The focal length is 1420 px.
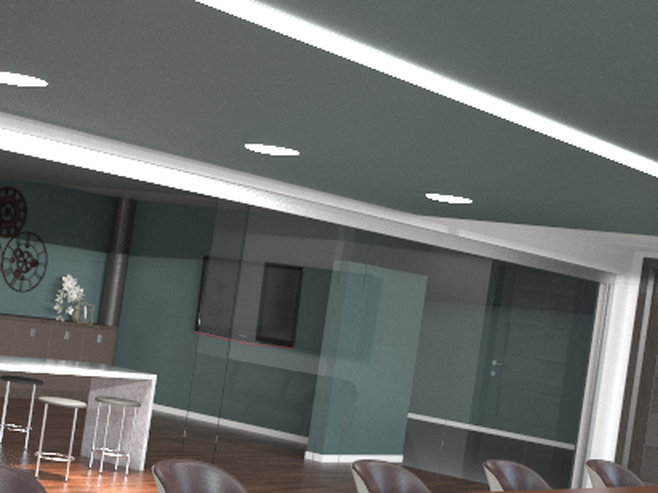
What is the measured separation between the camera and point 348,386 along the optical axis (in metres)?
9.13

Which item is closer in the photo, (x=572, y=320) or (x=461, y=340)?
(x=461, y=340)

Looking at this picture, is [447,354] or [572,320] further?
[572,320]

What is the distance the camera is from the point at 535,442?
11.3 m

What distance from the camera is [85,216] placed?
15201 millimetres

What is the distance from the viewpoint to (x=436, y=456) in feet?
33.2

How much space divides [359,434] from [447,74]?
562cm

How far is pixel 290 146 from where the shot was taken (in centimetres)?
625

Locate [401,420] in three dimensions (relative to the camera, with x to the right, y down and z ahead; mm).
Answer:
(484, 1178, 9683)

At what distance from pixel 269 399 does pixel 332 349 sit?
666mm

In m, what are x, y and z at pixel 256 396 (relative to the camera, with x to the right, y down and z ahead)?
(-0.43, 0.88, 8.36)

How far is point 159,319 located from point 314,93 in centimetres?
1082

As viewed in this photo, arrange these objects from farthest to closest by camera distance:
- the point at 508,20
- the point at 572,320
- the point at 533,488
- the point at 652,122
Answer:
the point at 572,320 > the point at 533,488 > the point at 652,122 > the point at 508,20

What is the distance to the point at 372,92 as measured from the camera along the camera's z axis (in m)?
4.41

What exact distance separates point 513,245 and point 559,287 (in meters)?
1.04

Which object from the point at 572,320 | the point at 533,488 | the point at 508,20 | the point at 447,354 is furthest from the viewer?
the point at 572,320

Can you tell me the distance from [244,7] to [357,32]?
1.12 feet

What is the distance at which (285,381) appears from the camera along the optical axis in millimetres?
8574

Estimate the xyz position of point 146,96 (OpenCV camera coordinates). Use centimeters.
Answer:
(-67, -55, 522)

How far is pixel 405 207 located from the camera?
881 centimetres

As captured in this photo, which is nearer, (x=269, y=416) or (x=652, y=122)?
(x=652, y=122)

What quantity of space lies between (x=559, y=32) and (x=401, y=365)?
6527 mm

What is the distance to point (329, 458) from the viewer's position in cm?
902
